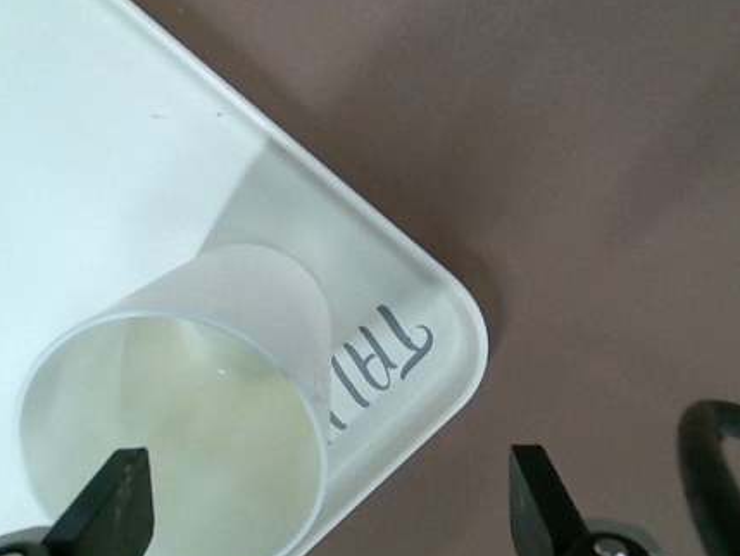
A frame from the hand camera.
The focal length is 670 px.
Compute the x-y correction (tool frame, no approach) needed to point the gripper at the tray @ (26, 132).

The horizontal and vertical correction to target the tray @ (26, 132) is 0.106 m to the left and 0.081 m up.

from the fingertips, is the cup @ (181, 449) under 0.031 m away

no

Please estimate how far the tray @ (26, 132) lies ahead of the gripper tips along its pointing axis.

Ignoring sideways offset, the tray @ (26, 132) is ahead of the fingertips along the gripper's pointing direction by 0.072 m.

